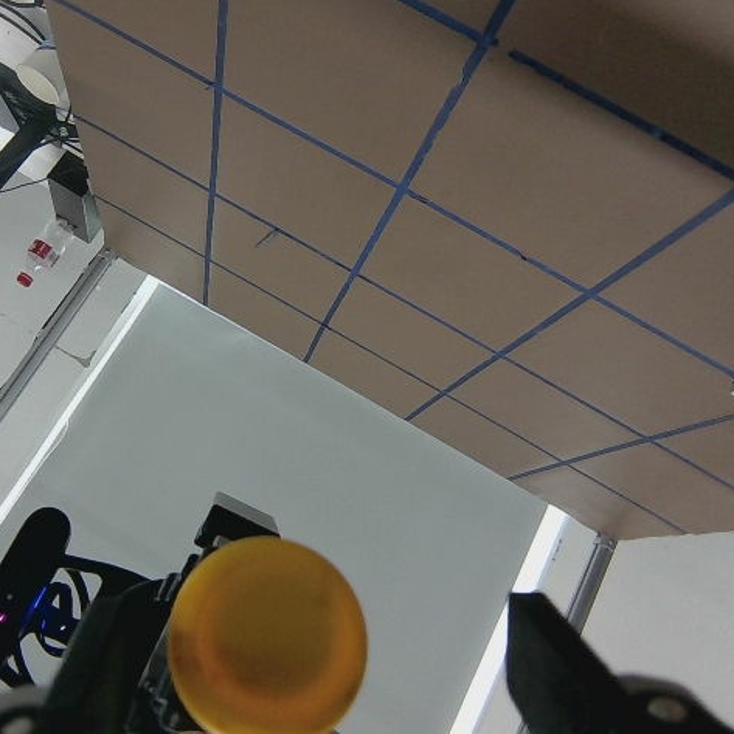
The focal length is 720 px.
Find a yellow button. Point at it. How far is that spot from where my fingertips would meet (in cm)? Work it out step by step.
Where the fingertips would meet: pixel (313, 621), depth ≈ 16.0 cm
Yellow button: pixel (266, 632), depth ≈ 16.2 cm
Forward = object depth - fingertip depth = 16.2 - 16.0 = 0.2 cm
Right of the fingertips ≈ -1.1 cm
Down from the fingertips ≈ 0.3 cm
Total distance = √(forward² + right² + down²) = √(0.2² + (-1.1)² + 0.3²) = 1.2 cm
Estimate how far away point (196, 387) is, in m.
2.557
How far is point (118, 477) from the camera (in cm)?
249.7
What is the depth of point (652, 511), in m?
1.242
